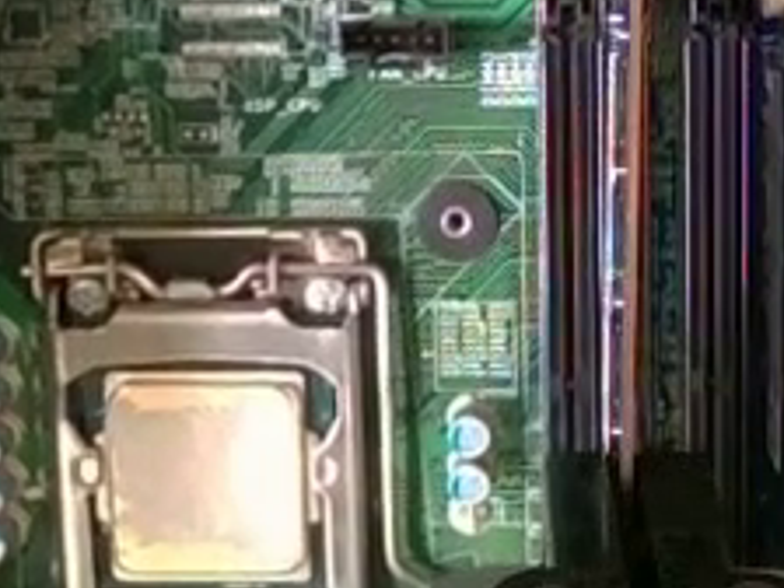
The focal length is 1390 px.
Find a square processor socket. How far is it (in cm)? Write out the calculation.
Pixel: (204, 498)
Endpoints: (206, 372), (206, 582)
Apparent span = 582 - 372 = 210 px
Real span ≈ 3.3 cm
Depth = focal length · real span / apparent span = 1390 · 3.3 / 210 = 21.8 cm
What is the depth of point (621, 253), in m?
0.186
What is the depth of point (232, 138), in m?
0.206
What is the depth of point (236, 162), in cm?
20.6
